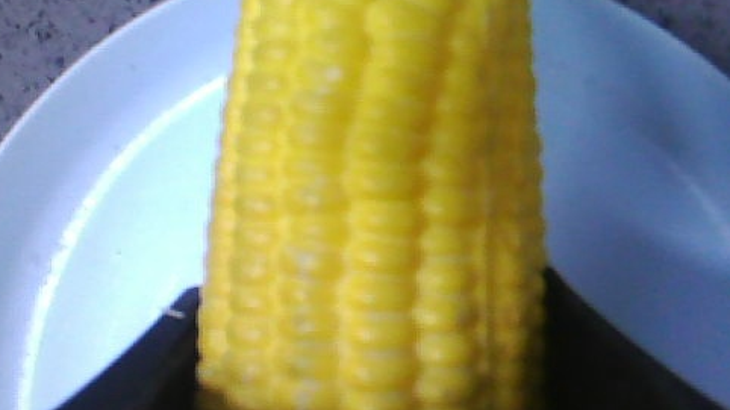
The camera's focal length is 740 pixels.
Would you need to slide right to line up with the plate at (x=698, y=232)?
Yes.
